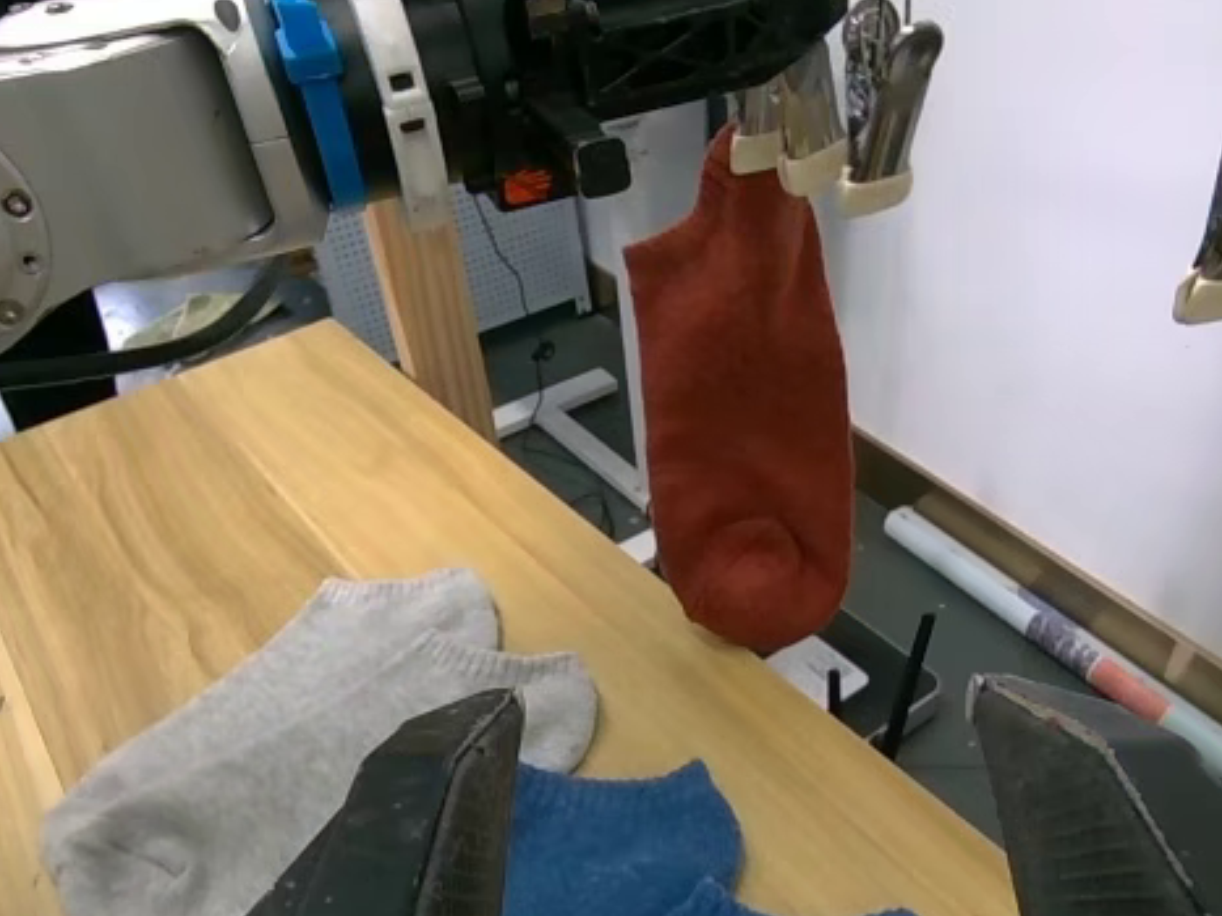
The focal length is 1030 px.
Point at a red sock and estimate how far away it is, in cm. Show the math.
Pixel: (741, 349)
Edge pixels: (645, 398), (843, 379)
Size in pixels = √((843 − 645)² + (398 − 379)²) = 199 px
Actual size ≈ 7.0 cm
Distance from the camera = focal length × actual size / size in pixels = 1030 × 7.0 / 199 = 36.2 cm
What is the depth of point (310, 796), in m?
0.353
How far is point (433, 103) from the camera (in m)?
0.234
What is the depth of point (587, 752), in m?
0.371
